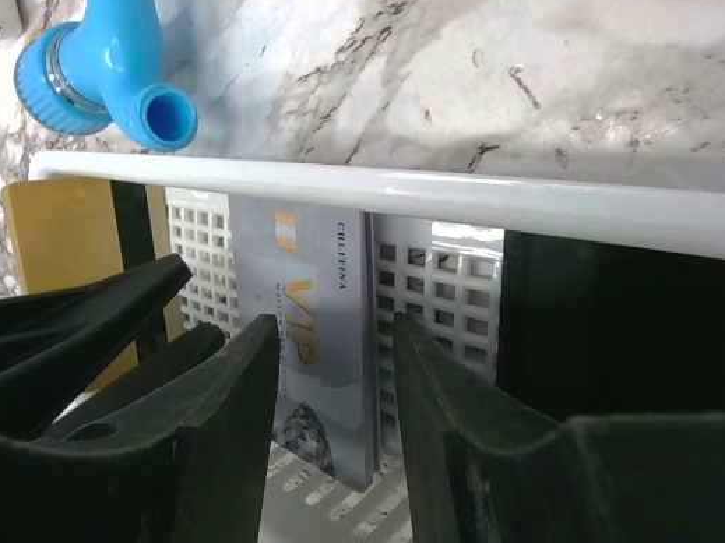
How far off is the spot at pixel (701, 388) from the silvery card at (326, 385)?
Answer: 95 mm.
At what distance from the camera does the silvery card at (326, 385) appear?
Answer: 162 mm.
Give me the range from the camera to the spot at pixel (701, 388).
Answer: 106 mm.
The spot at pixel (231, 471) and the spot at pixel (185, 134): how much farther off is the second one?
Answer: 75 mm.
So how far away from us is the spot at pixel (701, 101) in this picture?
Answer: 100 mm.
